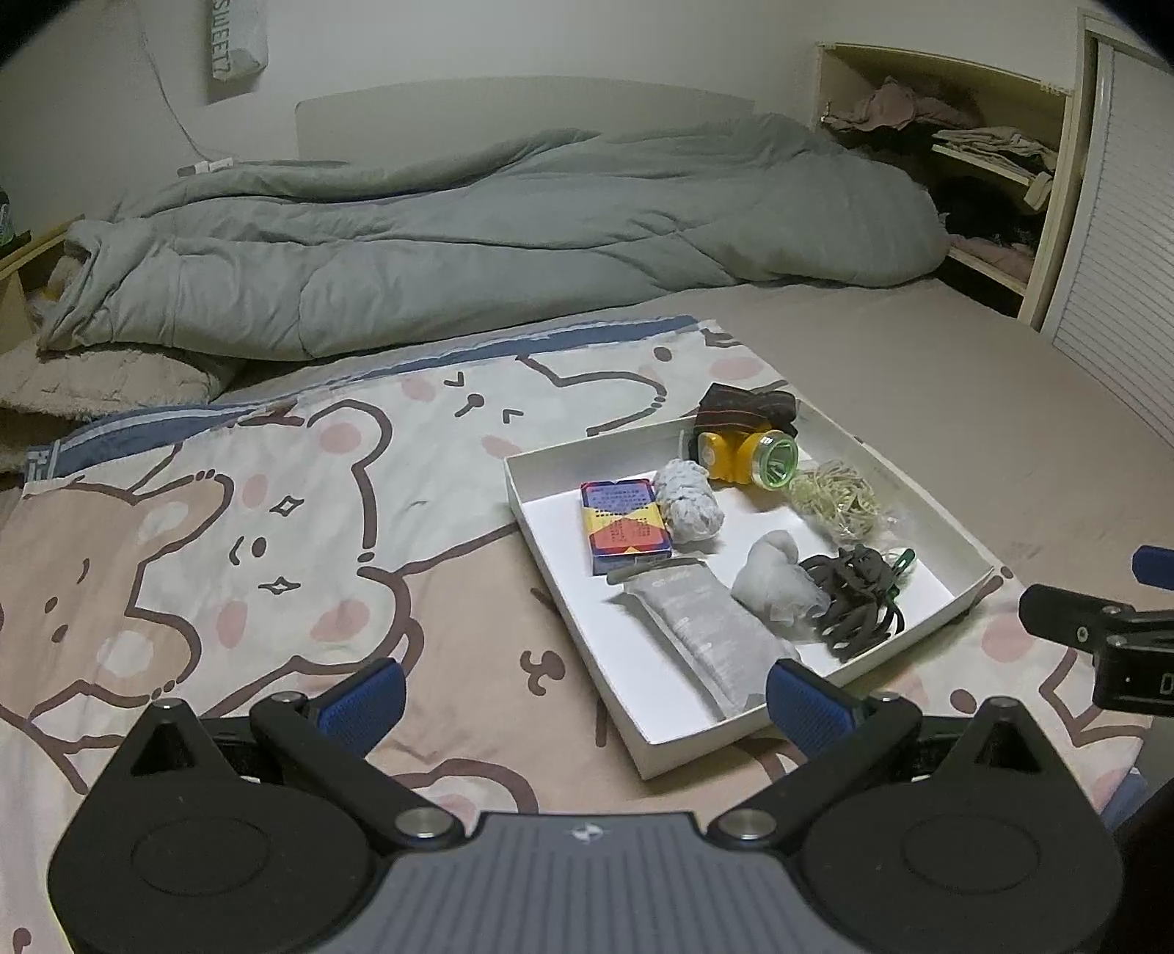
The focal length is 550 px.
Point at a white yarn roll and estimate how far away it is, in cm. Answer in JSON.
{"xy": [688, 500], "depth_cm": 41.2}
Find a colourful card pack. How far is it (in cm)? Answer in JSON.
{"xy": [624, 525], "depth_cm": 42.0}
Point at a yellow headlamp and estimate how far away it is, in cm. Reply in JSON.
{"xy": [749, 453], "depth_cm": 44.1}
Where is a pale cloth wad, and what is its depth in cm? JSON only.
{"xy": [778, 584], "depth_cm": 34.9}
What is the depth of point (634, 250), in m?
0.788
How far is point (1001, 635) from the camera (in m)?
0.352
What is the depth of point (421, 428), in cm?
53.0
